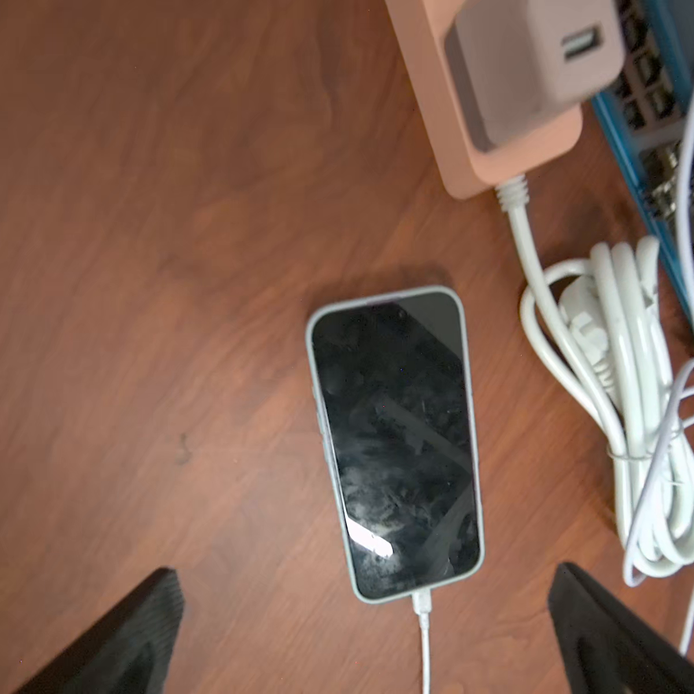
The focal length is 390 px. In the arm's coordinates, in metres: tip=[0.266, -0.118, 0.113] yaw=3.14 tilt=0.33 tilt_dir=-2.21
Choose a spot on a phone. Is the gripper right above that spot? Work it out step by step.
Phone: pixel (387, 345)
Going straight down, the gripper lands at: (331, 424)
Error right in the image: about 0.027 m
Error up in the image: about 0.035 m
Image right, in the arm's axes = (cos(yaw), sin(yaw)) = (cos(3.14), sin(3.14)) = (-1.000, 0.002)
Image up, in the arm's axes = (-sin(yaw), cos(yaw)) = (-0.002, -1.000)
Move = error right * image right + error up * image up = 0.027 * (-1.000, 0.002) + 0.035 * (-0.002, -1.000) = (-0.027, -0.035) m
Target = tip + move = (0.266, -0.118) + (-0.027, -0.035) = (0.239, -0.153) m
Distance to move = sqrt((-0.027)^2 + (-0.035)^2) = 0.044 m
Lined up (within 0.02 m)? 0.044 >= 0.02, so no
